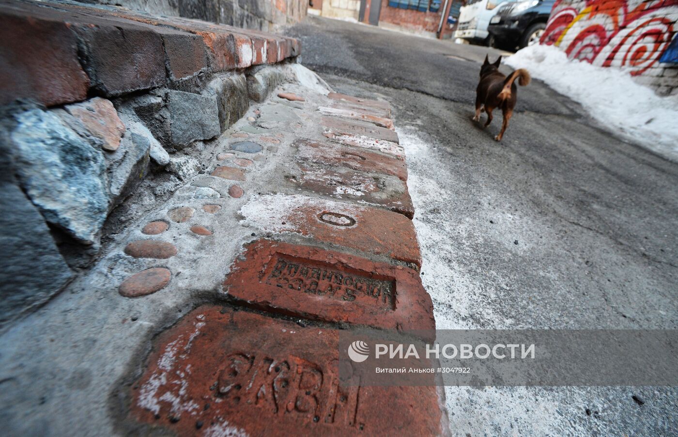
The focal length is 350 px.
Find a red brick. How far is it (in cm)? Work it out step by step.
Location: (330, 287)
Endpoints: (232, 269), (431, 305)
Size in the image = √((431 - 232)² + (305 - 269)²) = 202 px
Actual size ≈ 25.9 cm
Distance = focal length · actual size / size in the image = 350 · 25.9 / 202 = 44.9 cm
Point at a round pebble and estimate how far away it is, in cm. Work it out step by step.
Location: (145, 282)
Endpoints: (118, 291), (171, 273)
Size in the image = √((171 - 118)² + (291 - 273)²) = 56 px
Actual size ≈ 6.4 cm
Distance = focal length · actual size / size in the image = 350 · 6.4 / 56 = 40.0 cm
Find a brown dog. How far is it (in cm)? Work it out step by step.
Location: (498, 92)
Endpoints: (494, 138), (501, 57)
Size in the image = √((501 - 494)² + (138 - 57)²) = 81 px
Actual size ≈ 33.8 cm
Distance = focal length · actual size / size in the image = 350 · 33.8 / 81 = 146.0 cm
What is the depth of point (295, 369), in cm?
36.4
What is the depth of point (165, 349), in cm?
35.7
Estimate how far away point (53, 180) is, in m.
0.354
